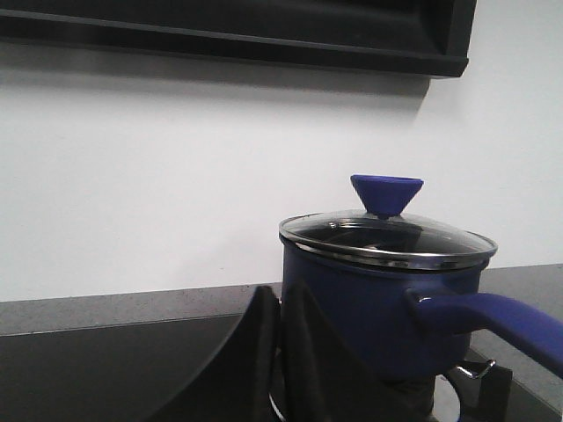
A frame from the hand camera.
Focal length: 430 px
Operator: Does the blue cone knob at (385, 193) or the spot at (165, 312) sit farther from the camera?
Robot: The spot at (165, 312).
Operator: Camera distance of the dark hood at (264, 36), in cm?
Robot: About 50.8 centimetres.
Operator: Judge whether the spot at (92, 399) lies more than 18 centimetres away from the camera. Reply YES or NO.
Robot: YES.
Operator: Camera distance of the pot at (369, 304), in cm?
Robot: About 29.3 centimetres.
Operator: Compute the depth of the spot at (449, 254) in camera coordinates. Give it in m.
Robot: About 0.287 metres.
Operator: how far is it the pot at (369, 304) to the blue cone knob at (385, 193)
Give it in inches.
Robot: About 3.7 inches.
